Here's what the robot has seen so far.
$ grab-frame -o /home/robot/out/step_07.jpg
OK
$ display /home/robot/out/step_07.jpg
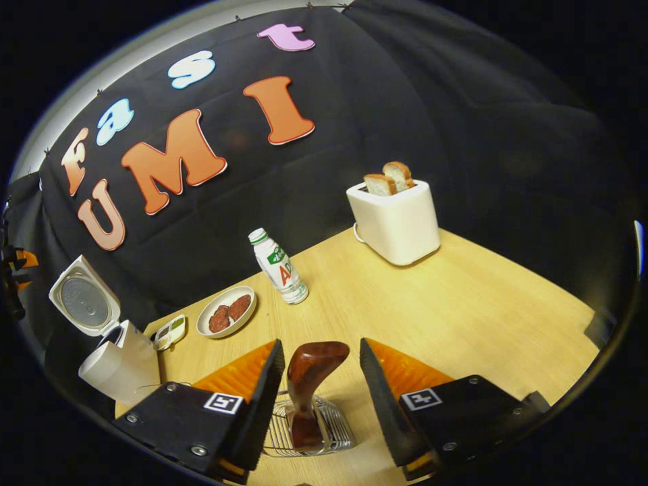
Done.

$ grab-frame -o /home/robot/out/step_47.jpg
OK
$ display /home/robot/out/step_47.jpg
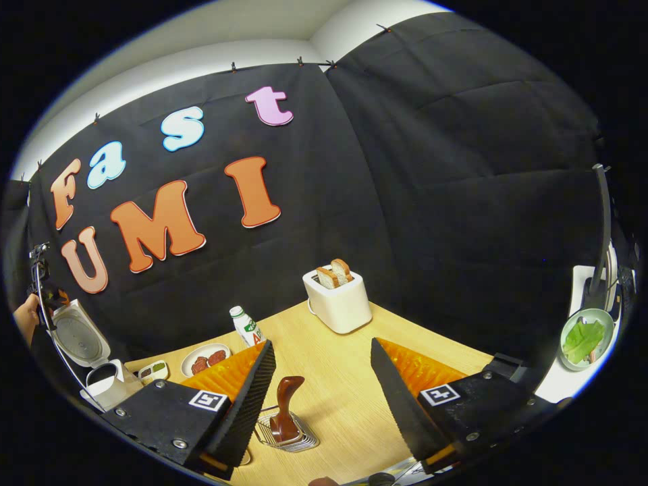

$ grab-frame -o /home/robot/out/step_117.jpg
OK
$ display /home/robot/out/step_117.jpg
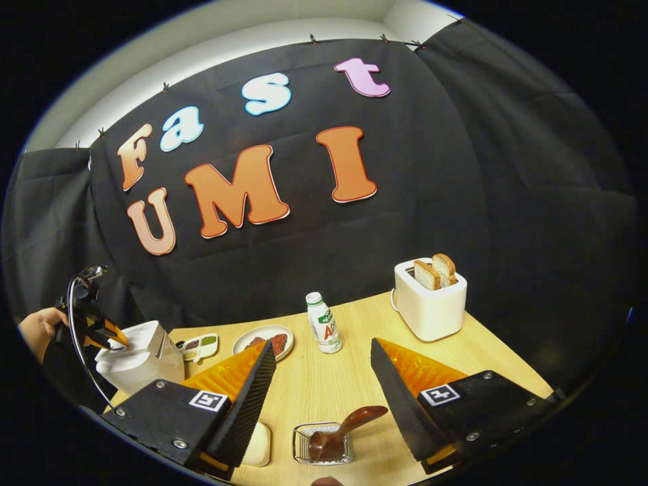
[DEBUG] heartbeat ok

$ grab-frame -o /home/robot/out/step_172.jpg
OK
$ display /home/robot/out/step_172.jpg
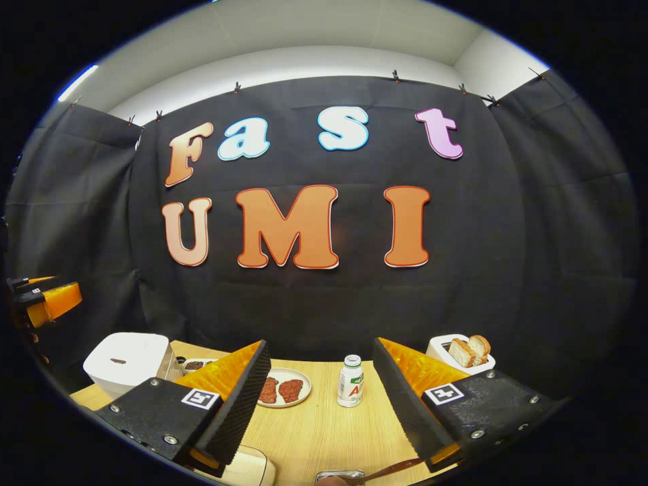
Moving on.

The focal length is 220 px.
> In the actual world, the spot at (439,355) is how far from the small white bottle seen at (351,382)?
22.9 centimeters
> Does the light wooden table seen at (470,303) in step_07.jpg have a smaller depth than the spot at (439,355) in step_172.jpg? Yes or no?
yes
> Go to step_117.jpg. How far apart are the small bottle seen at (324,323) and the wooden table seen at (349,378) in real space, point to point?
15.9 centimeters
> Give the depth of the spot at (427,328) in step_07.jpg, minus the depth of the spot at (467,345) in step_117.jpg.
-9.8 centimeters
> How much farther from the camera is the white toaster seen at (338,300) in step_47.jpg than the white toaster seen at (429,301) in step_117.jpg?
11.8 centimeters
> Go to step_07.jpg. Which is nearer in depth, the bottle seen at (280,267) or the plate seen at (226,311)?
the bottle
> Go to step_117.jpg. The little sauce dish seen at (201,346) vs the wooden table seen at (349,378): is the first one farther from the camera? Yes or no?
yes
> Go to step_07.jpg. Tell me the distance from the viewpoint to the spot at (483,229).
66.9 centimeters
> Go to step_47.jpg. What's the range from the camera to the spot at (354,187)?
94.7 centimeters
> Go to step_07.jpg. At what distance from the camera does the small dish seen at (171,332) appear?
51.2 centimeters
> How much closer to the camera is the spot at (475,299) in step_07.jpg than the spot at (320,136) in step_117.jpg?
41.1 centimeters
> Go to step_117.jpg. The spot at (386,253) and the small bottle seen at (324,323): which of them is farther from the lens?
the spot at (386,253)
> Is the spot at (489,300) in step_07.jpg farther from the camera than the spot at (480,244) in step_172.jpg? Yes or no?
no
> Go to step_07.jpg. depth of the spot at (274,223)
69.2 centimeters
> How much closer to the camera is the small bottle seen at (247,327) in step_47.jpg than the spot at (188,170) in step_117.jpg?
17.6 centimeters
